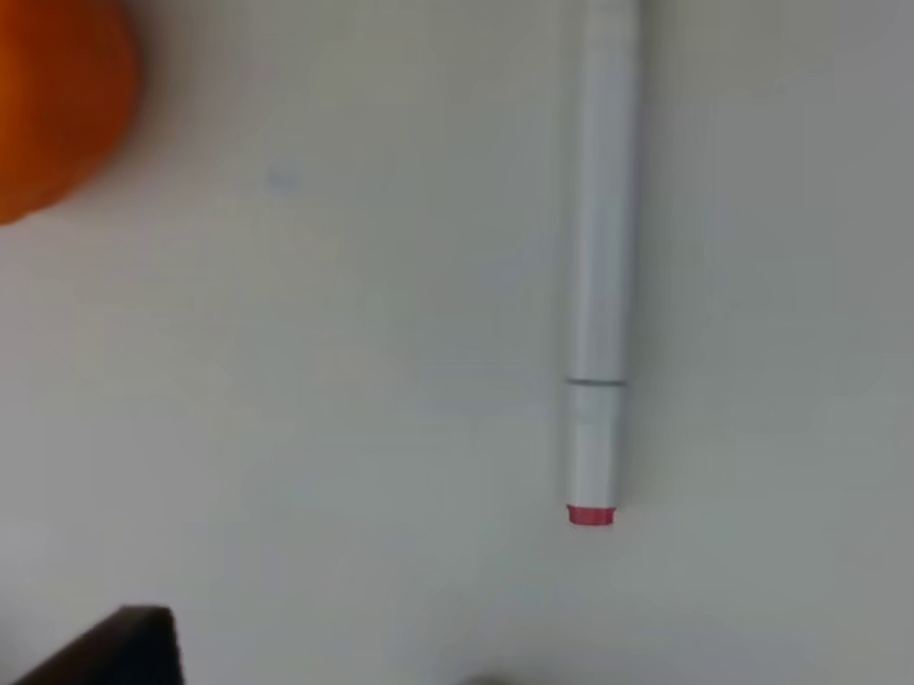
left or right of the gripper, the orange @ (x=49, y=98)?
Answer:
left
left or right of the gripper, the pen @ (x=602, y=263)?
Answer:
right
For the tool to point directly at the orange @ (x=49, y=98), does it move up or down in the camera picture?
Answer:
up
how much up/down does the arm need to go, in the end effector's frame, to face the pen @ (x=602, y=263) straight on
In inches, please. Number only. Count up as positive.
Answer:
+0.3
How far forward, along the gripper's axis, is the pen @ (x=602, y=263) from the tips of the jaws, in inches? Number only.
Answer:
5.6
